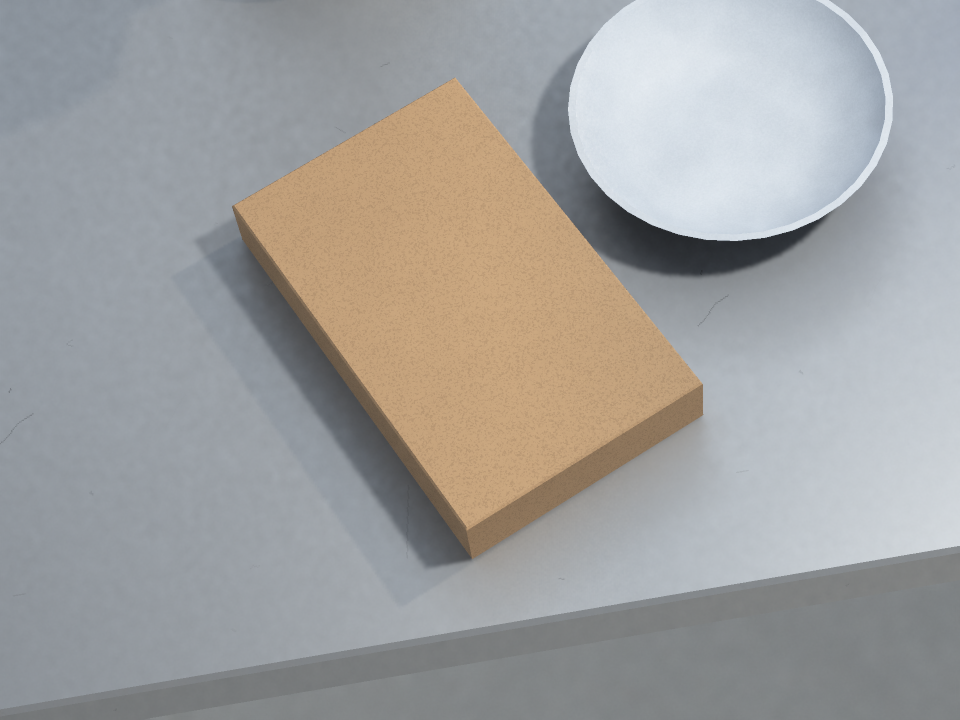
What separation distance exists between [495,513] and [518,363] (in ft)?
0.208

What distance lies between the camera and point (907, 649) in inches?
68.80

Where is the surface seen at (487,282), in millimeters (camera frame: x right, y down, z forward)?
(3, -30, 984)

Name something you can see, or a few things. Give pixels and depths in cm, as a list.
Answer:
- bowl [730,113]: 104.1 cm

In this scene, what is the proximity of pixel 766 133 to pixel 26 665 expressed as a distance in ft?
1.203

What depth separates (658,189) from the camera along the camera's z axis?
1024 mm

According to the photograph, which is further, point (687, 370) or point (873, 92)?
point (873, 92)

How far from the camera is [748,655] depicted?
1.755 metres

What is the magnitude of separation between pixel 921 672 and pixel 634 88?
2.637 feet

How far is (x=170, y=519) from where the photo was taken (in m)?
0.976

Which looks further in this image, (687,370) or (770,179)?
(770,179)

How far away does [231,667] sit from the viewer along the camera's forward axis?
0.943 meters

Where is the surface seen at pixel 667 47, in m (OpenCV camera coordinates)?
(0.079, -0.131, 1.052)

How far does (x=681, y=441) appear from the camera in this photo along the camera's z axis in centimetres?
97.4

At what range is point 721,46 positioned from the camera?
1054mm

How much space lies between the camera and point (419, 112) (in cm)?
102.6

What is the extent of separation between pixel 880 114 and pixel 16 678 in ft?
1.332
